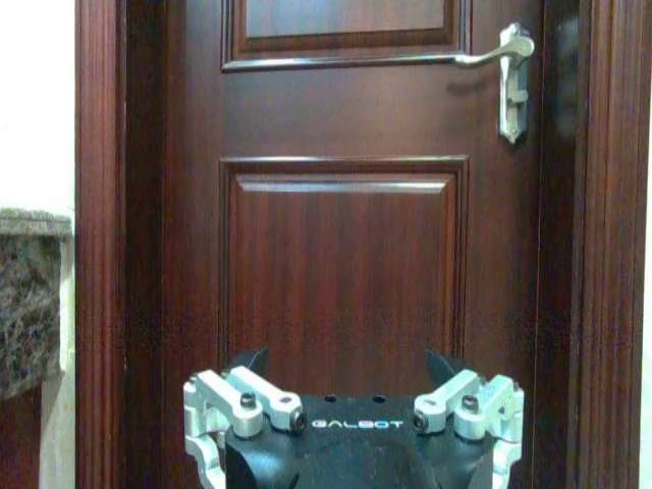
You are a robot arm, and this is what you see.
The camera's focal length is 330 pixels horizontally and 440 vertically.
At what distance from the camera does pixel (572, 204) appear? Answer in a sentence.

I'd estimate 18.2 inches.

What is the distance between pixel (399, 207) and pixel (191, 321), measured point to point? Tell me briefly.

Looks like 16.6 inches.

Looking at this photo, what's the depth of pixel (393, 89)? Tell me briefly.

Maybe 22.8 inches.

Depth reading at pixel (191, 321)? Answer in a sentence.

That's 24.6 inches.

